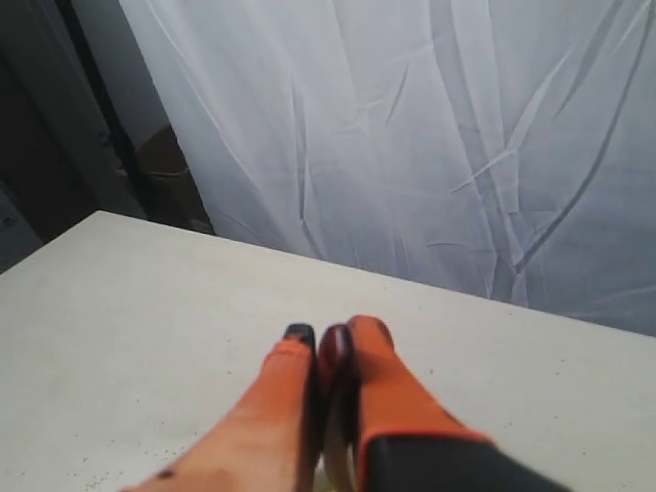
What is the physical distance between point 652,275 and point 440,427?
480 mm

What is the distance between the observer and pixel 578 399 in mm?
330

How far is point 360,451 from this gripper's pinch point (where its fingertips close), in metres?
0.053

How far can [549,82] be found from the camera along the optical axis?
418mm

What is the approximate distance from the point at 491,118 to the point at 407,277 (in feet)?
0.843

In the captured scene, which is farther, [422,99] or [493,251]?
[493,251]

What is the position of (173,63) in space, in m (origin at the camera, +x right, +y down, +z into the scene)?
(-0.188, -0.199, 0.625)

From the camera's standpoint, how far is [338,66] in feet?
1.714

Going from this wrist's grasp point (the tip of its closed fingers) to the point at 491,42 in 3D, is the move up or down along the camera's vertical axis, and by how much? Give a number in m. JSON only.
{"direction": "up", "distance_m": 0.187}

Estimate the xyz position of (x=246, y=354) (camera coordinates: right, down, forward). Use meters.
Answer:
(-0.068, 0.109, 0.427)

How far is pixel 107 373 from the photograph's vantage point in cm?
44.2

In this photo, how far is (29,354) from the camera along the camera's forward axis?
486mm

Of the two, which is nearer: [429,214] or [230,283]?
[230,283]

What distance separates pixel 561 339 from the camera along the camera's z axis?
371mm

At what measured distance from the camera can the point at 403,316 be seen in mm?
425

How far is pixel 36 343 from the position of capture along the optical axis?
49.7 centimetres

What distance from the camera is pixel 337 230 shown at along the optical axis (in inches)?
26.39

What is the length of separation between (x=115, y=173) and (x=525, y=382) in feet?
2.386

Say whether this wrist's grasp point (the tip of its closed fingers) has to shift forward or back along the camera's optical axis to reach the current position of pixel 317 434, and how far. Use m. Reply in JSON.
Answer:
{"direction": "back", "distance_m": 0.047}

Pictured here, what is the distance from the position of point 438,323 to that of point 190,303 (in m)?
0.243

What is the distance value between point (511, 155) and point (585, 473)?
0.279 meters

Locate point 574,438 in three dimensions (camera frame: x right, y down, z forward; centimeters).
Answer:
(15.1, 13.0, 31.0)

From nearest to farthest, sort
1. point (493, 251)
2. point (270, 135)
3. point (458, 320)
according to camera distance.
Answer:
point (458, 320), point (493, 251), point (270, 135)

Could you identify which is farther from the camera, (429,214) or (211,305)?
(429,214)

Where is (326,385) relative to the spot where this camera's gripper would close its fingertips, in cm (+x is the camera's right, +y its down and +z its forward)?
(-0.2, -0.4, -2.7)

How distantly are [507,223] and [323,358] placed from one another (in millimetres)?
466

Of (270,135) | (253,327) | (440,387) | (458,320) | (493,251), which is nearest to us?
(440,387)
